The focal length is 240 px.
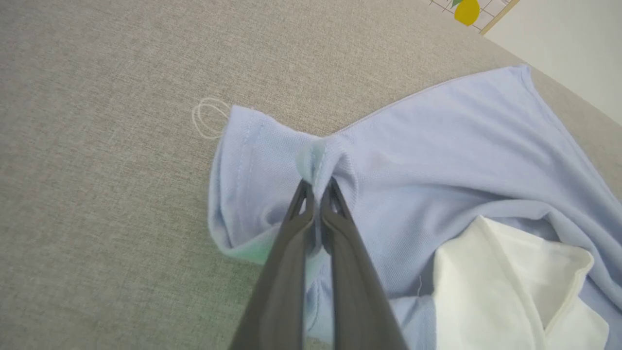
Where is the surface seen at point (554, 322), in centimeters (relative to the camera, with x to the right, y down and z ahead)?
(16.0, 10.3, 14.2)

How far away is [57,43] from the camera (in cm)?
14.7

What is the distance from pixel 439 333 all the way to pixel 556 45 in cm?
132.0

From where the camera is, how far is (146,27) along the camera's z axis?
0.17m

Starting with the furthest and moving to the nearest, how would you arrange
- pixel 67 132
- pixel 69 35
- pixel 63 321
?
pixel 69 35 > pixel 67 132 > pixel 63 321

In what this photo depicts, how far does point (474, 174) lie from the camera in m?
0.20

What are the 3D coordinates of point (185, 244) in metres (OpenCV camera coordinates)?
(-0.069, 0.044, 0.130)

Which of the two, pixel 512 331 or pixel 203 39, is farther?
pixel 203 39

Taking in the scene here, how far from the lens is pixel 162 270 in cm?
12.4

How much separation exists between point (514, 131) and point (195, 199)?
305 mm

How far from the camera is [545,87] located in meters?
0.32

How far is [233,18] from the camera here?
19.3 centimetres

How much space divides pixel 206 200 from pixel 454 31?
360mm

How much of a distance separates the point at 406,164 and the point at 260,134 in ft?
0.36

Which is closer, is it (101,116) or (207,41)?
(101,116)

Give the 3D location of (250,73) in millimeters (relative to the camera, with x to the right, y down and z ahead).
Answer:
(-44, -69, 176)

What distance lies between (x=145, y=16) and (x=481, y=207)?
0.966 feet

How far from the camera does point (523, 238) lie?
6.83 inches

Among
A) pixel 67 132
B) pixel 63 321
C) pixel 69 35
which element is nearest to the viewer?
pixel 63 321

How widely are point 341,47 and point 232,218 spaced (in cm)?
17.4

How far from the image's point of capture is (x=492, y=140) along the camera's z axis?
0.23 m

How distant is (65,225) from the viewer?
0.12m
